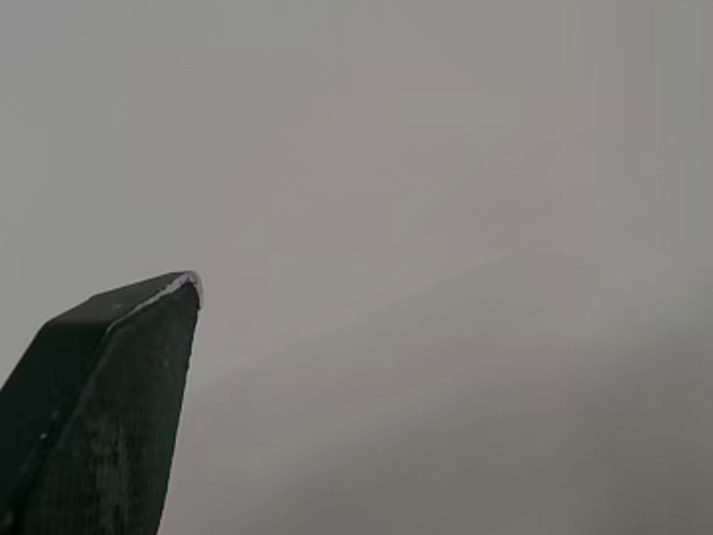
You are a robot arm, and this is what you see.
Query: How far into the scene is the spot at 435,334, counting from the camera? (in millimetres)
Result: 135 millimetres or so.
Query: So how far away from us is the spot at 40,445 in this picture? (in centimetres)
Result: The spot at 40,445 sits about 6.3 centimetres away.
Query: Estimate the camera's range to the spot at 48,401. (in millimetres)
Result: It's 67 millimetres away.
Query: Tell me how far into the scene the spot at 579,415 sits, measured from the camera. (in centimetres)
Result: The depth is 11.2 centimetres.
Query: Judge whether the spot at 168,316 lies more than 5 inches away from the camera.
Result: No
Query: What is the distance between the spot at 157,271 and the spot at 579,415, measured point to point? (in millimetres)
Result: Approximately 82 millimetres.
